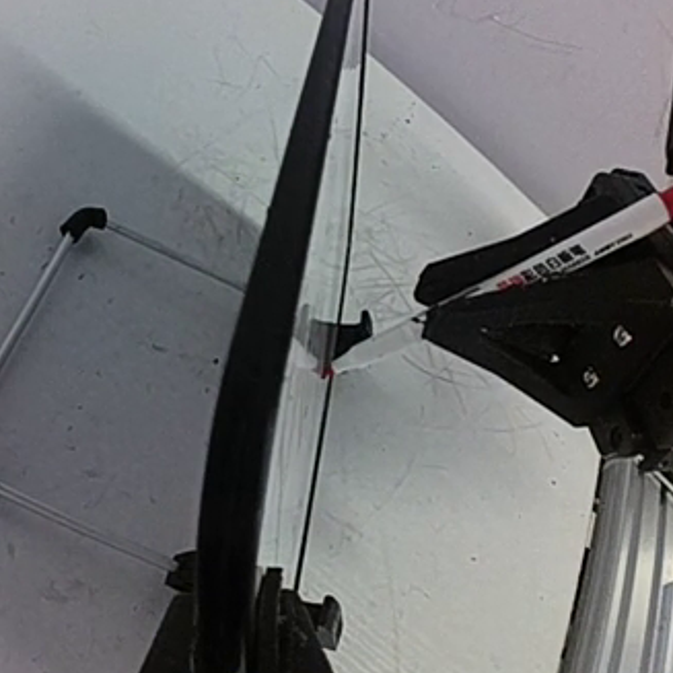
How far laterally do the gripper fingers have to travel to be aligned with the marker near <655, 210>? In inches, please. Round it. Say it as you would aloud.
right five inches

Along the approach vector, what's the offset from the TCP to the marker near <655, 210>? In inches, please. Round it. Say it as you would aloud.
four inches

In the hand cam, gripper up or down to aim squarely at the marker near <655, 210>?
up

